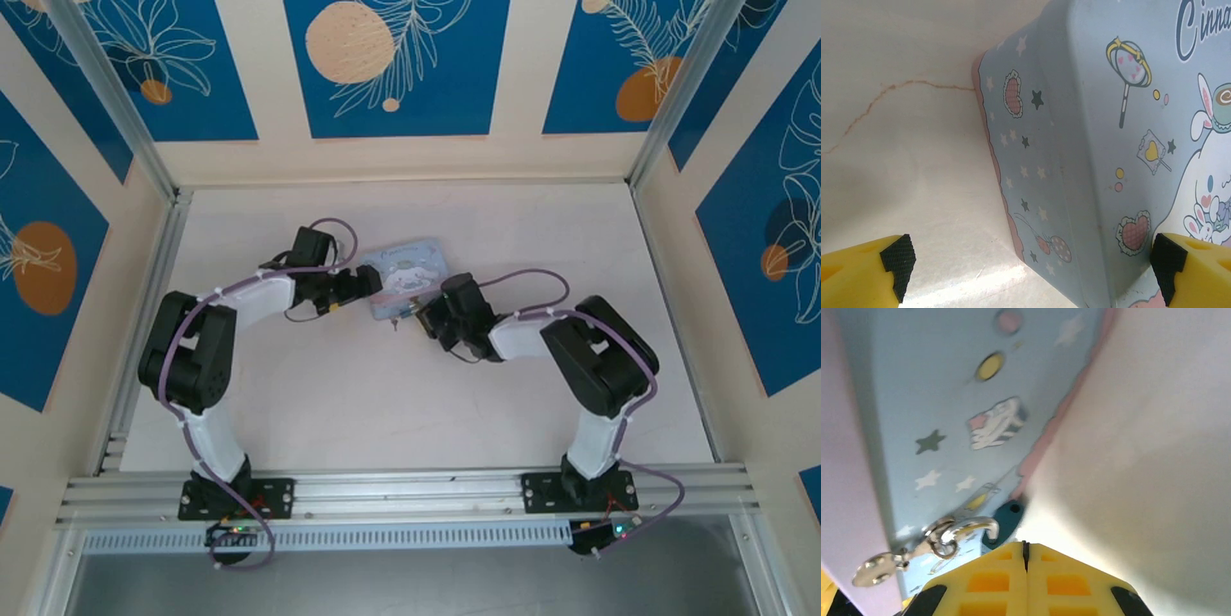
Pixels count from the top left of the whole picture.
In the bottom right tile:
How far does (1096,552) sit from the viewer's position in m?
0.096

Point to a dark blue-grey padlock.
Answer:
(1002, 518)

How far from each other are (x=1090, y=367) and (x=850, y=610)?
262 millimetres

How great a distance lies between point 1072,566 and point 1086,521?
24 millimetres

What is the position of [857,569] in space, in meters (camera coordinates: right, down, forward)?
(-0.047, 0.030, 0.072)

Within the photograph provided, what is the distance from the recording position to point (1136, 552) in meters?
0.082

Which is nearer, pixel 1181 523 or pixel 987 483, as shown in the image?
pixel 1181 523

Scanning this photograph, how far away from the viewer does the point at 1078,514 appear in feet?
0.319

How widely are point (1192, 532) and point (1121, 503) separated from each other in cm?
2.0

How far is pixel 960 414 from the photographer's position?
2.13 inches

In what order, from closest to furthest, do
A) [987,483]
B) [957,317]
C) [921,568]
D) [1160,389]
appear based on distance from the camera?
[957,317] < [1160,389] < [987,483] < [921,568]

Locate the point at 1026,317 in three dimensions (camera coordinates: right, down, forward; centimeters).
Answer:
(0.0, -2.6, 4.6)

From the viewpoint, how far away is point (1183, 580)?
73 millimetres

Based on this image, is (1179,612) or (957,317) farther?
(1179,612)

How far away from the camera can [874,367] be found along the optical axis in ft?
0.120

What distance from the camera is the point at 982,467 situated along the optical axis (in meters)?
0.078

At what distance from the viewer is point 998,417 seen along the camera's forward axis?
0.064 metres
